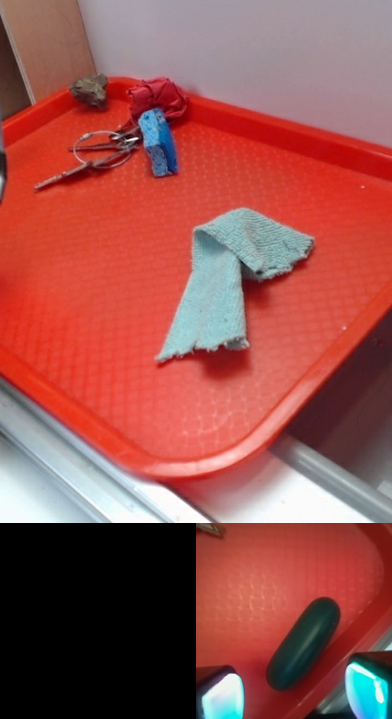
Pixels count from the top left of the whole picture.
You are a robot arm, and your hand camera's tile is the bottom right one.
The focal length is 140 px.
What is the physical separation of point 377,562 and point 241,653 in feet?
0.482

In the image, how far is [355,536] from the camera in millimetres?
127

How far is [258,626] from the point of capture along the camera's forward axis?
120mm

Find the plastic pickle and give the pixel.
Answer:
(304, 643)

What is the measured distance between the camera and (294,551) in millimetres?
124

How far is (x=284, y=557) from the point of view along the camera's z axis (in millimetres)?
124

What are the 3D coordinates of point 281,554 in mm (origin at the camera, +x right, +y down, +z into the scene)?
(-11, -58, 124)

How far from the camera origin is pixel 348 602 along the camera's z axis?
4.91 inches

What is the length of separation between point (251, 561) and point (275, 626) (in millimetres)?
59

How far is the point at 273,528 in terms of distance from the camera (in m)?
0.123

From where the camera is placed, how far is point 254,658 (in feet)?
0.390

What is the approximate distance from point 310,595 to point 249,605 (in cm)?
5.2

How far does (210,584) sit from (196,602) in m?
0.020

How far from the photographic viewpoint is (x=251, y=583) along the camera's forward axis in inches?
4.78

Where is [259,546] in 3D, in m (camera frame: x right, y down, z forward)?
(-0.030, -0.064, 0.123)
